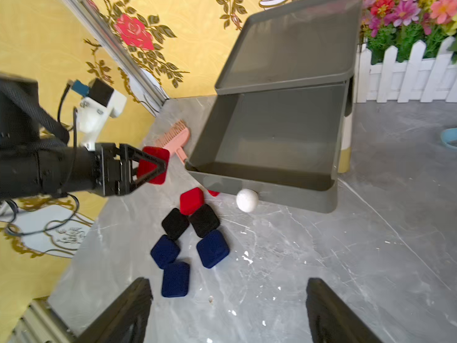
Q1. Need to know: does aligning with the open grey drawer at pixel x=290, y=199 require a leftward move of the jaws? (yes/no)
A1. No.

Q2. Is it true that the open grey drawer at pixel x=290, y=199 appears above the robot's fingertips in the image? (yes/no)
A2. Yes.

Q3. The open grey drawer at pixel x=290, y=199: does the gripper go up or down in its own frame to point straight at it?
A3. down

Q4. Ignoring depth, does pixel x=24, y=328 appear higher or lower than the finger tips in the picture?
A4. Lower.

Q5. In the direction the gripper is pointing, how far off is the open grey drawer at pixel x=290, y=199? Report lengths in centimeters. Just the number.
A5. 14

